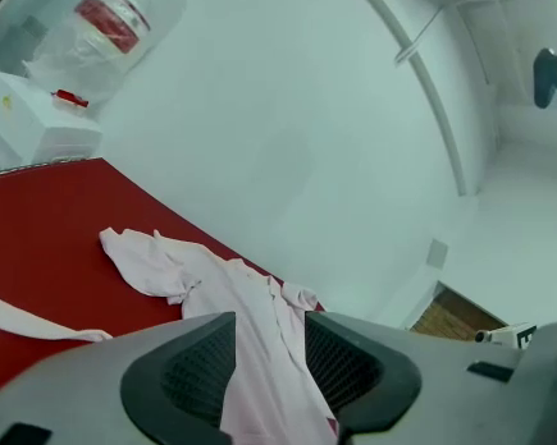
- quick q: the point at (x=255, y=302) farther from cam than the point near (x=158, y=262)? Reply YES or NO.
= YES
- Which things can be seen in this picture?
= A pale garment, a red surface, a white box, a clear plastic bag, two dark gripper fingers and a light-coloured wall are in view.
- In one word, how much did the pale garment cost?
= Unknown
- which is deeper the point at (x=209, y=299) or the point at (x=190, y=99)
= point at (x=190, y=99)
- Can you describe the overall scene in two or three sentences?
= A pale garment lies spread over a dark red surface beside a plain, light-coloured wall. Two dark gripper fingers reach in from the bottom of the view, and a white box and a clear plastic bag sit at the upper left. The camera is tilted, so the room looks slanted.
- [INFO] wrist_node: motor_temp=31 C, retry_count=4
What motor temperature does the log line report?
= The log line reports a motor temperature of 31 C.
